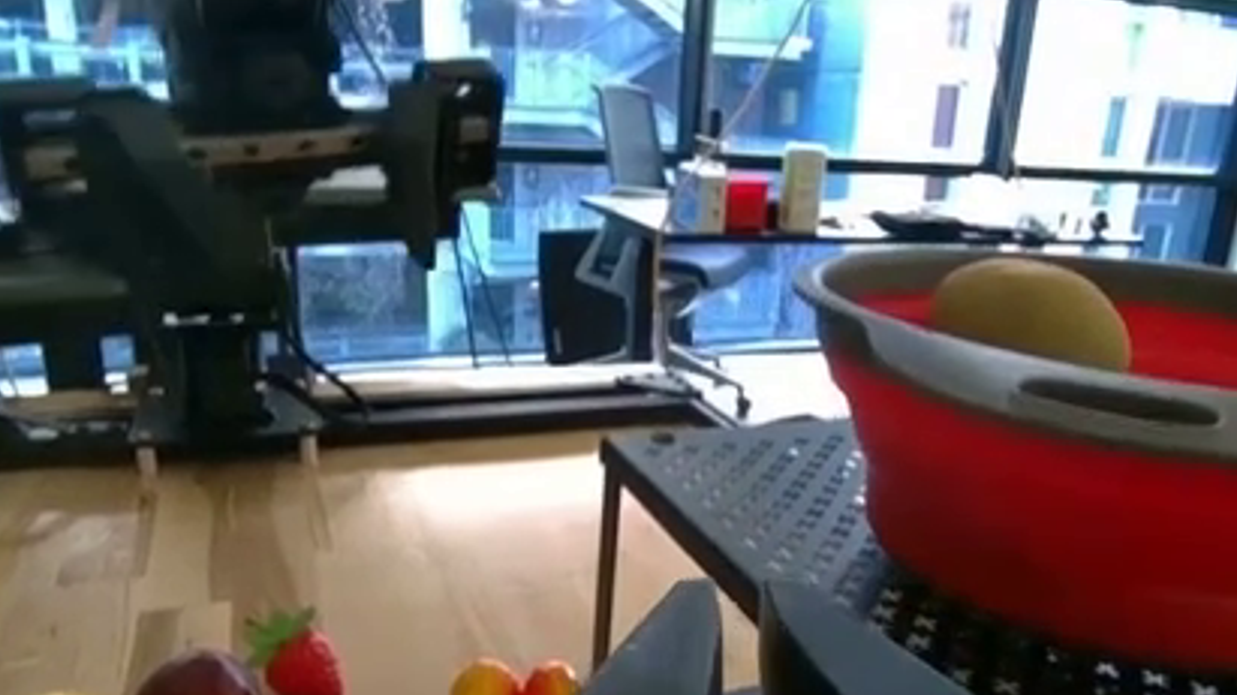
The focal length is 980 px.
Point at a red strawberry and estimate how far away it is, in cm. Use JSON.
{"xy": [296, 657], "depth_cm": 42.7}
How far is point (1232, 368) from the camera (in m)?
0.340
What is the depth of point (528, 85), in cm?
337.1
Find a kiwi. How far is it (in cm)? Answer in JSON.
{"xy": [1018, 305], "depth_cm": 29.3}
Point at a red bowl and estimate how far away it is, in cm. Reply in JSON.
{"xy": [1193, 509], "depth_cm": 18.9}
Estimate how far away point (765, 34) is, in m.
3.539
